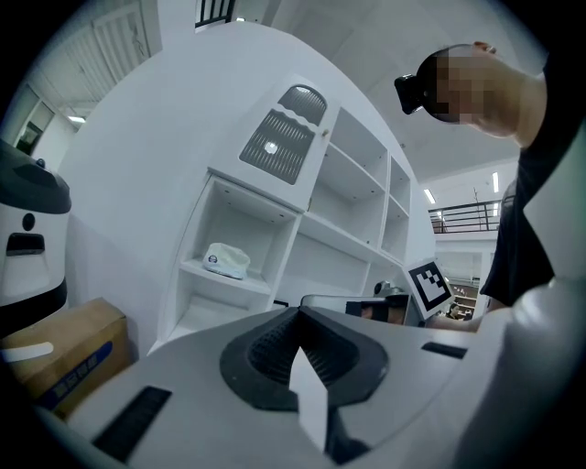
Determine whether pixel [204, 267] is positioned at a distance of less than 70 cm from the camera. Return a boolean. True
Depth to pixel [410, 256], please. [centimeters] 109.9 cm
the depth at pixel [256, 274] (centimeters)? 54.8 cm
